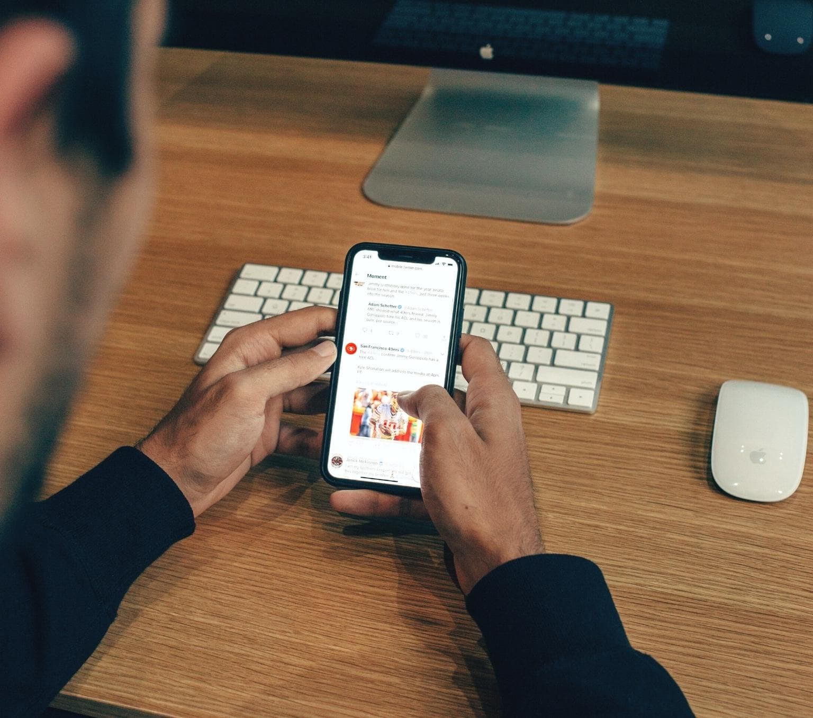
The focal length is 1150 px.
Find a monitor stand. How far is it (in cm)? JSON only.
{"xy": [494, 149], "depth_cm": 99.4}
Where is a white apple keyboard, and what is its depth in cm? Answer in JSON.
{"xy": [506, 320], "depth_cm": 81.6}
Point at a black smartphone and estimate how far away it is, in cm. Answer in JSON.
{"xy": [389, 359], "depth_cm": 73.7}
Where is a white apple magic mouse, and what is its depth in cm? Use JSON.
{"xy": [759, 440], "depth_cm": 72.3}
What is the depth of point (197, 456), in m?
0.707
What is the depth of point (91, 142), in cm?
38.1
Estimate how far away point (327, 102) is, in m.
1.081
